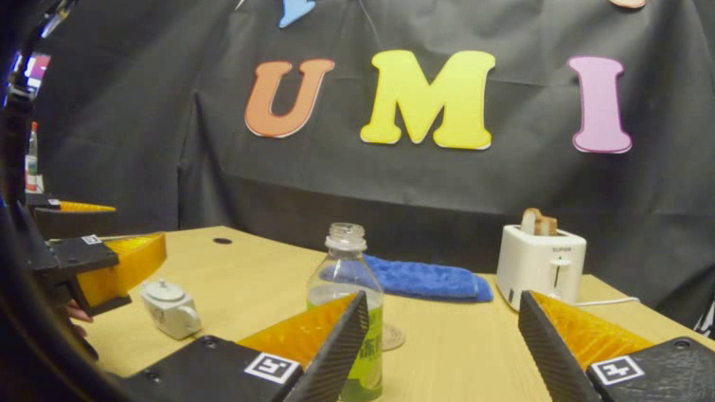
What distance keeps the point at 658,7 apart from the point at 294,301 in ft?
4.570

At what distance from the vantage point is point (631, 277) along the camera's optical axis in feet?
1.685

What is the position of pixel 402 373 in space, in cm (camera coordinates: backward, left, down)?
(-31.0, -3.4, 23.9)

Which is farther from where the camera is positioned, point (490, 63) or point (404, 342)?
point (490, 63)

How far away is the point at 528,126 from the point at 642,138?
0.325 metres

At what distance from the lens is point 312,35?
39.44 inches

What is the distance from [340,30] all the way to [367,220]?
76.6 centimetres

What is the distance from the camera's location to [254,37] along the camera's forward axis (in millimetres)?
1149

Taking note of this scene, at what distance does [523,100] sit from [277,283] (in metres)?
0.787

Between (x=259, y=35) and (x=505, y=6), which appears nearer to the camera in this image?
(x=505, y=6)

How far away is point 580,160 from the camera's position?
1.908 ft

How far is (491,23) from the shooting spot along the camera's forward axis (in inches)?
28.00

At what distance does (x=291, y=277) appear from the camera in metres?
0.666

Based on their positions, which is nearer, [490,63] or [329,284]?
[329,284]

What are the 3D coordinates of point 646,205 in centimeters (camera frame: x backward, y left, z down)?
(-49.2, -70.1, 4.4)

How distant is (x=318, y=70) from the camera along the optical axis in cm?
96.6

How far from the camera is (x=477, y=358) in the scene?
0.329 metres

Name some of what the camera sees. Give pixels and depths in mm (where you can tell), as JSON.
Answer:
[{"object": "bottle", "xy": [348, 288]}, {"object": "teapot", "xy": [169, 306]}, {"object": "coaster", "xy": [393, 337], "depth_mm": 401}]
